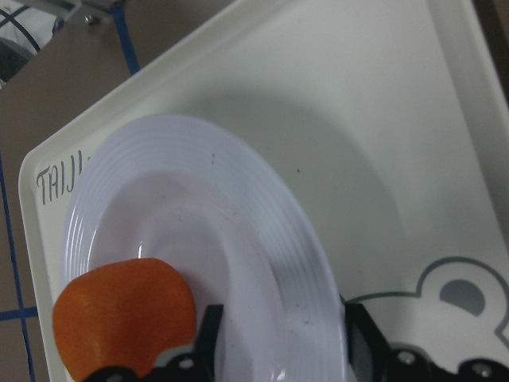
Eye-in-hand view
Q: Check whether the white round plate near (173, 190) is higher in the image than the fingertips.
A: yes
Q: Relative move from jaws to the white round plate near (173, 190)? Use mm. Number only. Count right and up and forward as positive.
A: [-61, 51, 65]
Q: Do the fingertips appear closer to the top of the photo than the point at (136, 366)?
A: yes
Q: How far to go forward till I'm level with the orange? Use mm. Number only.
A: 21
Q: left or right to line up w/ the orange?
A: left
